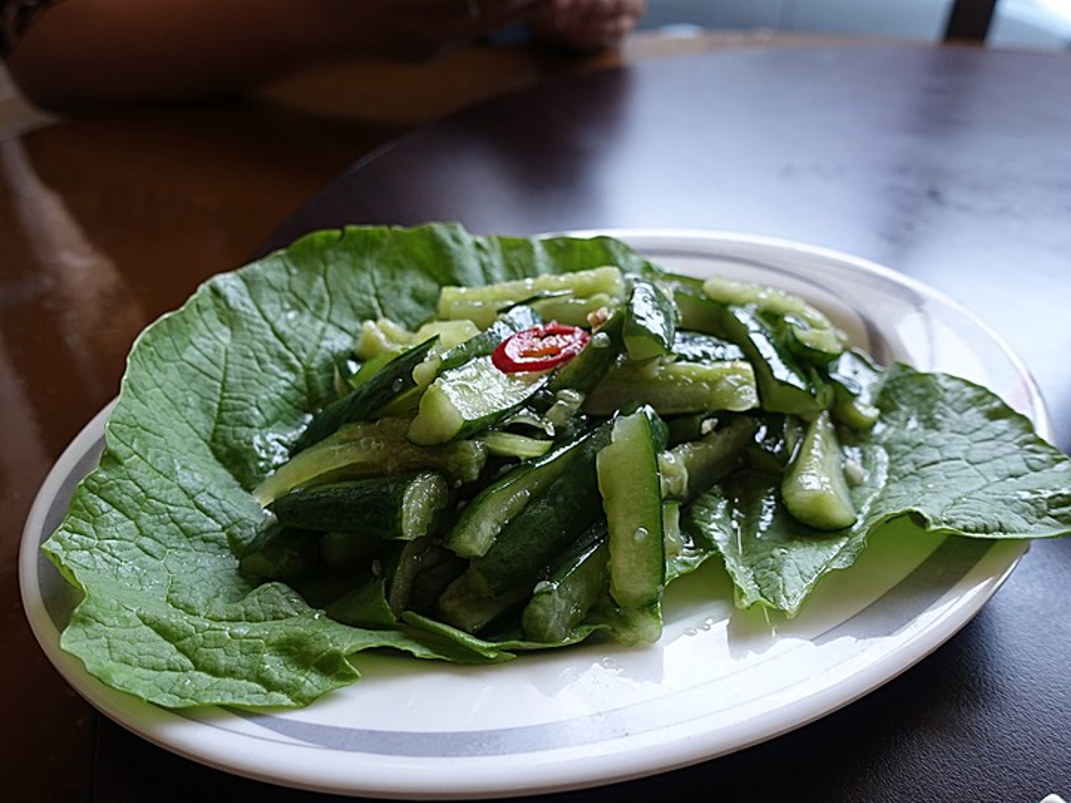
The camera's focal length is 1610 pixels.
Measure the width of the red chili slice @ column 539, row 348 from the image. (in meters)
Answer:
0.012 meters wide.
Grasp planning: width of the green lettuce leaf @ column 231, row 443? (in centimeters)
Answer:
Roughly 14.3 centimeters.
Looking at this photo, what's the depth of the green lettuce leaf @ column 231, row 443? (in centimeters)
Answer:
About 44.8 centimeters from the camera.
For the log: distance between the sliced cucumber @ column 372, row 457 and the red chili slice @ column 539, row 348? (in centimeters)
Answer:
It comes to 5.6 centimeters.
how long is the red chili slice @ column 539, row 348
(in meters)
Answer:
It's 0.027 meters long.
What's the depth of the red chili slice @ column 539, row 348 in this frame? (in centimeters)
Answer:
Looks like 43.6 centimeters.
